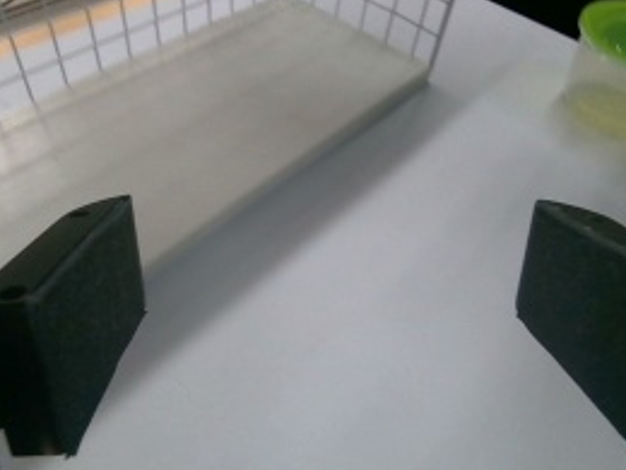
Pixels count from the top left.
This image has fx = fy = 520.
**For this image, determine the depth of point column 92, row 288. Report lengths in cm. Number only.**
8.3

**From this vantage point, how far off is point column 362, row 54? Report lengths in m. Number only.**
0.400

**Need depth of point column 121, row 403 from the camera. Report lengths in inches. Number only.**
8.8

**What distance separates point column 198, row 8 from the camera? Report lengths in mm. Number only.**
437

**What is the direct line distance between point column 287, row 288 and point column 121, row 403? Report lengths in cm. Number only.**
9.8

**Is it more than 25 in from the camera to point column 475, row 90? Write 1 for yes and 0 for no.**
0

